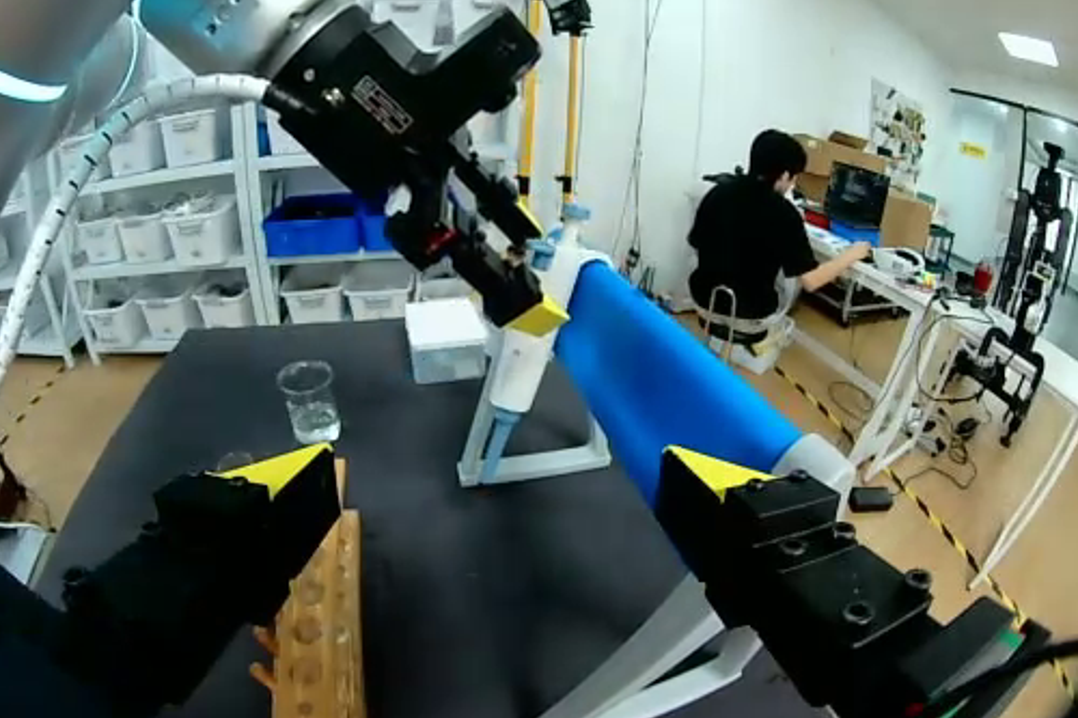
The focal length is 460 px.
Width-wise, the white box near 445,328 comes in at 10.1 centimeters.
The scene depth at the white box near 445,328 is 62.8 centimeters.
